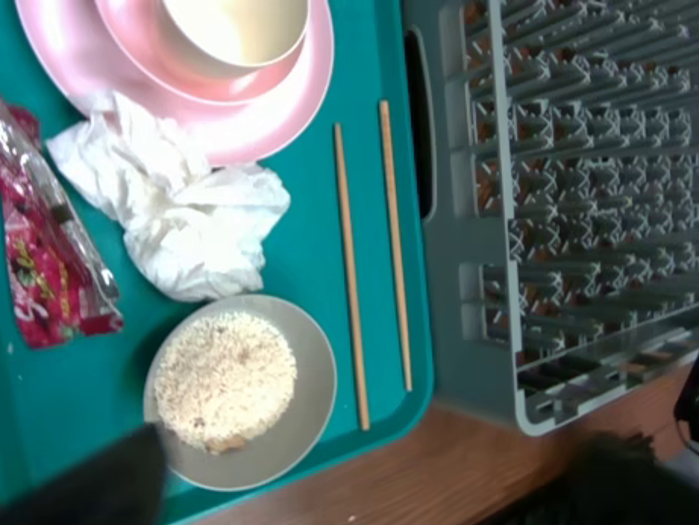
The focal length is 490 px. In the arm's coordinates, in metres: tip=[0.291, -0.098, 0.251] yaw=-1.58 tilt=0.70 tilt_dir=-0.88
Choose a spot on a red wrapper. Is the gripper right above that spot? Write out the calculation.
Red wrapper: pixel (56, 313)
Spot straight below the gripper: (155, 315)
Offset right in the image ≈ -0.053 m
Offset up in the image ≈ 0.006 m
Image right, in the arm's axes = (cos(yaw), sin(yaw)) = (cos(-1.58), sin(-1.58)) = (-0.009, -1.000)
Image up, in the arm's axes = (-sin(yaw), cos(yaw)) = (1.000, -0.009)
Move = offset right × image right + offset up × image up = -0.053 × (-0.009, -1.000) + 0.006 × (1.000, -0.009) = (0.006, 0.053) m
Target = tip + move = (0.291, -0.098) + (0.006, 0.053) = (0.297, -0.045) m
Distance to move = √(0.006² + 0.053²) = 0.053 m
Lined up (within 0.02 m)? 0.053 ≥ 0.02, so no
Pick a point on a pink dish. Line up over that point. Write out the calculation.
Pink dish: pixel (244, 131)
Spot straight below the gripper: (155, 315)
Offset right in the image ≈ 0.054 m
Offset up in the image ≈ 0.122 m
Image right, in the arm's axes = (cos(yaw), sin(yaw)) = (cos(-1.58), sin(-1.58)) = (-0.009, -1.000)
Image up, in the arm's axes = (-sin(yaw), cos(yaw)) = (1.000, -0.009)
Move = offset right × image right + offset up × image up = 0.054 × (-0.009, -1.000) + 0.122 × (1.000, -0.009) = (0.122, -0.055) m
Target = tip + move = (0.291, -0.098) + (0.122, -0.055) = (0.413, -0.153) m
Distance to move = √(0.122² + (-0.055)²) = 0.134 m
Lined up before the move (within 0.02 m)? 0.134 ≥ 0.02, so no
